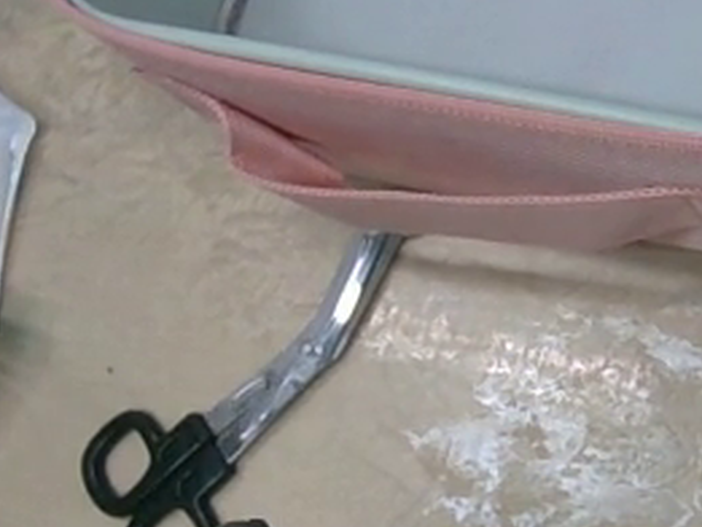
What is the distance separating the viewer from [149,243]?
15.02 inches

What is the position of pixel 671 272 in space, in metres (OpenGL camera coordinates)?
(0.089, -0.002, -0.291)

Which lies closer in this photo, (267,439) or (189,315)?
(267,439)

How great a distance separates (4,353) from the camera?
0.399 m

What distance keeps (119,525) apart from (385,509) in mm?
96

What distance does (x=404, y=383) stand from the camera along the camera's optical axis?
0.322 meters

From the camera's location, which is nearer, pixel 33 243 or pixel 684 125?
pixel 684 125

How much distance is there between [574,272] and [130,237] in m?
0.160

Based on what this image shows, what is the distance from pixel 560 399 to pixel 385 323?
0.203 feet

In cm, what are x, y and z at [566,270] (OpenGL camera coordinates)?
(6.2, -0.2, -30.6)

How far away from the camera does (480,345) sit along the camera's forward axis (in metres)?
0.313

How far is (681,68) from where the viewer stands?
0.299 metres

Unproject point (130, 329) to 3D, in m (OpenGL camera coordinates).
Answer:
(-0.072, -0.023, -0.375)

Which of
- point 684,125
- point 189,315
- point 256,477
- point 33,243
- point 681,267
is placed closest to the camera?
point 684,125

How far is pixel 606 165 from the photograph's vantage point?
234mm

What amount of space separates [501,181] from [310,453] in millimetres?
113

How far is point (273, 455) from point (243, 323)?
1.77 inches

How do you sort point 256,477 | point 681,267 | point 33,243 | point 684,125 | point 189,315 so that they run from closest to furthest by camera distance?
1. point 684,125
2. point 681,267
3. point 256,477
4. point 189,315
5. point 33,243

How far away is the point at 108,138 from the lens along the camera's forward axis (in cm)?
40.2

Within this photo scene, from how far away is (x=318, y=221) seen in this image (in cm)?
35.1

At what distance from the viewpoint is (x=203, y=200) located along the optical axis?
37.5 cm

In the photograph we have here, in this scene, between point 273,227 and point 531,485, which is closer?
point 531,485
